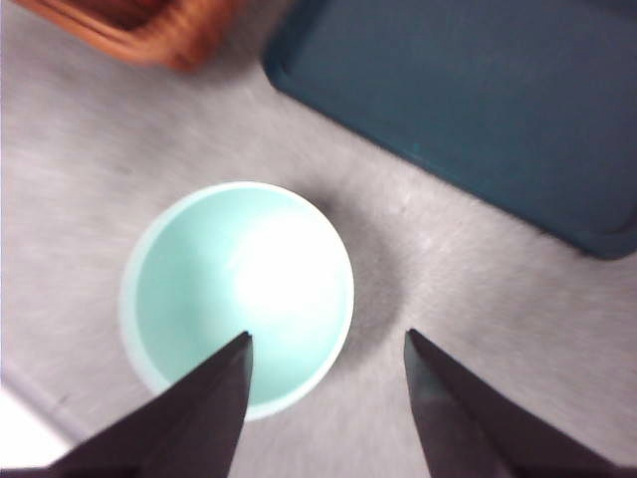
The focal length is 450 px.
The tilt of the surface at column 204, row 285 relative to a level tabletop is 56°.
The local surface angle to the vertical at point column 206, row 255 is 23°.
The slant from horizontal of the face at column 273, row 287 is 1°.
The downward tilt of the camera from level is 73°.
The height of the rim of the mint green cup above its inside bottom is 0.059 metres.
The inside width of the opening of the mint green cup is 0.110 metres.
